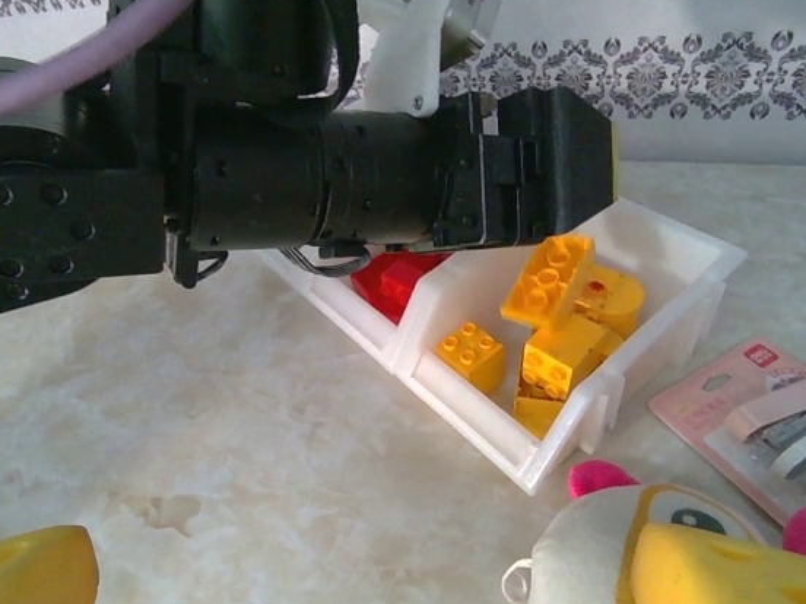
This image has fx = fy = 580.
Q1. A crop window starts centred on the image; to move it farther from the pink packet at (757, 403), should it slide left or right?
1. right 2. left
A1. 2

Q2. Would nudging the pink packet at (757, 403) leftward in the camera's view give it more room from the yellow-orange bricks?
1. yes 2. no
A2. 2

